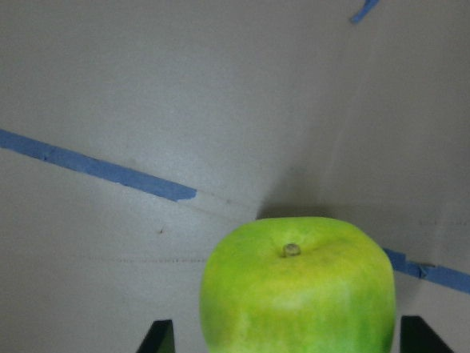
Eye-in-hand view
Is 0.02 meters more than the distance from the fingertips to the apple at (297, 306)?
No
